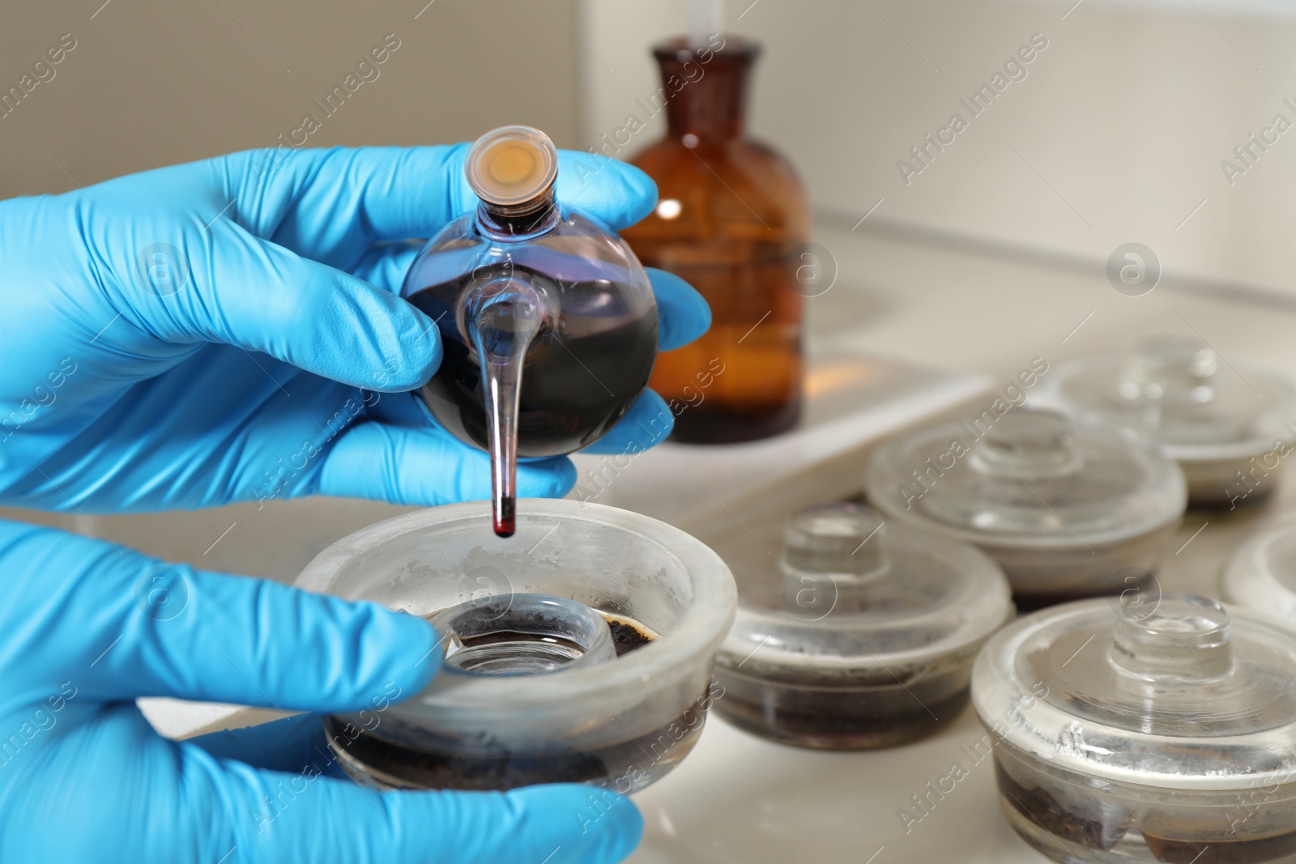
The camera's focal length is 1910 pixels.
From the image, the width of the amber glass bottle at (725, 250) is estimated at 6.0 cm.
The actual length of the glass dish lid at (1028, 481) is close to 10.0 cm.
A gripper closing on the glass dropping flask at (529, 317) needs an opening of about 5.6 cm.
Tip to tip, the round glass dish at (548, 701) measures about 9.1 cm.
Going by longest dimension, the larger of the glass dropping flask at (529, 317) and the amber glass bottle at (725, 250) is the amber glass bottle.
